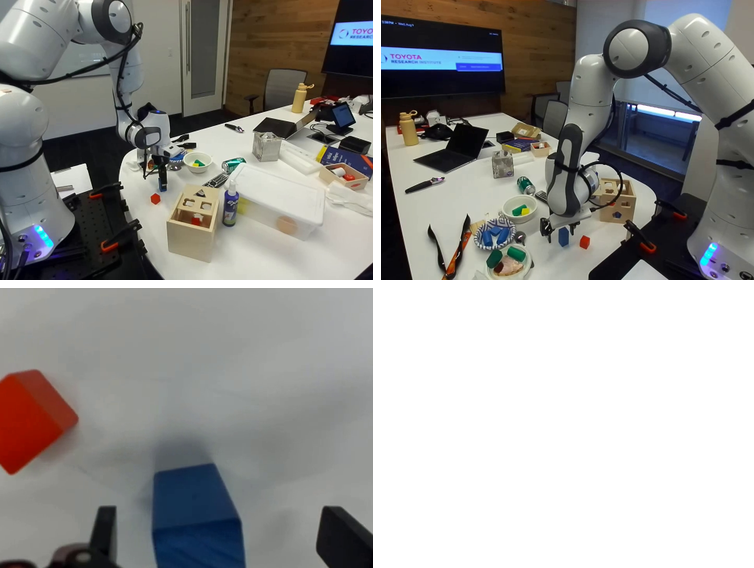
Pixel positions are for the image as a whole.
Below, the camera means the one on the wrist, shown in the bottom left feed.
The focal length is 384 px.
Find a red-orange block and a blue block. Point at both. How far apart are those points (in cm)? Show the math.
Red-orange block: pixel (16, 422), depth ≈ 14.2 cm
Blue block: pixel (199, 534), depth ≈ 12.3 cm
Difference across the image ≈ 7.6 cm
Depth difference = 14.2 − 12.3 = 1.9 cm
Distance = √(difference across the image² + depth difference²) = √(7.6² + 1.9²) = 7.8 cm
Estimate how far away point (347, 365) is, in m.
0.160
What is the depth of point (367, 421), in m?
0.168
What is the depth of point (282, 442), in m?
0.173
